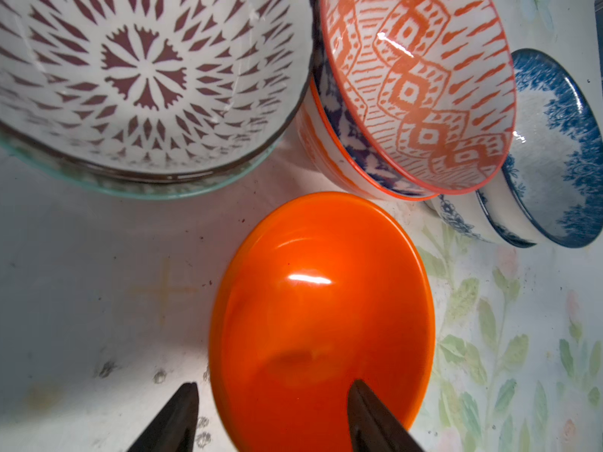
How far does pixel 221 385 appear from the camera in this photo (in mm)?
81

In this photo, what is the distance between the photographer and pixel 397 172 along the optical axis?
0.346ft

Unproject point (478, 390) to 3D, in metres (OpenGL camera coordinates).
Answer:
(0.162, -0.144, -0.247)

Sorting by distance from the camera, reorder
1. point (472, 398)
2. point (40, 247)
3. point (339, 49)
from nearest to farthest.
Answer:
point (40, 247)
point (339, 49)
point (472, 398)

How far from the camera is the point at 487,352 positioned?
0.848 feet

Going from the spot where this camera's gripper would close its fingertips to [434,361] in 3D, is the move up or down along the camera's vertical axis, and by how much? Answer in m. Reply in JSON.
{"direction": "down", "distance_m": 0.050}

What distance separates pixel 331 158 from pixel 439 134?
3.28 inches

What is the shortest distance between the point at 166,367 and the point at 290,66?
14.0cm

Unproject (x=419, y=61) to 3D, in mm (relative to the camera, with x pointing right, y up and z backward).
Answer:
(67, 89, -162)

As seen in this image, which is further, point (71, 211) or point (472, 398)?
point (472, 398)

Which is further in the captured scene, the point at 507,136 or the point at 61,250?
the point at 507,136

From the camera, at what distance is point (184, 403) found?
7.3cm

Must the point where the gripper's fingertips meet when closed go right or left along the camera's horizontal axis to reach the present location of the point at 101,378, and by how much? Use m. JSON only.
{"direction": "left", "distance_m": 0.081}

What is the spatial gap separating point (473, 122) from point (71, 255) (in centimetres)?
21.5

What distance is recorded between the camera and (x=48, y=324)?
0.313 feet

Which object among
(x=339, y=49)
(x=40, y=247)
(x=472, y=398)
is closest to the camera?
(x=40, y=247)

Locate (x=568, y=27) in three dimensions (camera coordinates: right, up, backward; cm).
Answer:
(37.9, 26.6, -43.4)

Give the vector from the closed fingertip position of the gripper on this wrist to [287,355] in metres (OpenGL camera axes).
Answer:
(0.003, -0.008, -0.039)

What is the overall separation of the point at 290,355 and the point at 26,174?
0.146 metres

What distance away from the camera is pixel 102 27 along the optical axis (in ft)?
0.320

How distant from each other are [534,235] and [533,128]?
0.300 ft

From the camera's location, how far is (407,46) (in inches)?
6.26

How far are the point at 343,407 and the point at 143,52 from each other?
17.9cm

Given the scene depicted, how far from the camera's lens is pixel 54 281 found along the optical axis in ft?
0.322

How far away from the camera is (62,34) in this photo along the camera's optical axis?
8.8cm

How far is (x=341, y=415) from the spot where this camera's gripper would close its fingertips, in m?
0.051

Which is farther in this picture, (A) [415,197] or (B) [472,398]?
(B) [472,398]
